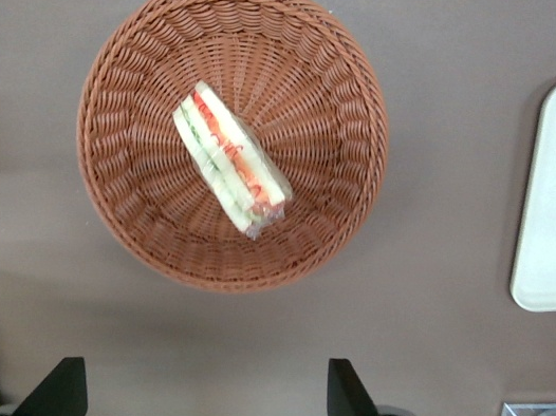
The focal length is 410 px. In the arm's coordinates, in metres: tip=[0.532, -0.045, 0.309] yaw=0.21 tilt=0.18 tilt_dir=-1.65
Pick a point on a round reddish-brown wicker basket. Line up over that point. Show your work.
Round reddish-brown wicker basket: at (283, 63)
Spot straight below the gripper: (235, 223)
Error right in the picture ≈ 0.043 m
Error up in the picture ≈ 0.125 m
Picture right, in the arm's axes = (cos(yaw), sin(yaw)) = (cos(0.21), sin(0.21)) = (0.978, 0.208)
Picture up, in the arm's axes = (-sin(yaw), cos(yaw)) = (-0.208, 0.978)
Move = error right × picture right + error up × picture up = 0.043 × (0.978, 0.208) + 0.125 × (-0.208, 0.978) = (0.016, 0.131) m
Target = tip + move = (0.532, -0.045) + (0.016, 0.131) = (0.548, 0.086) m
Length of the move = √(0.016² + 0.131²) = 0.132 m
Already lined up (within 0.02 m)? 0.132 ≥ 0.02, so no
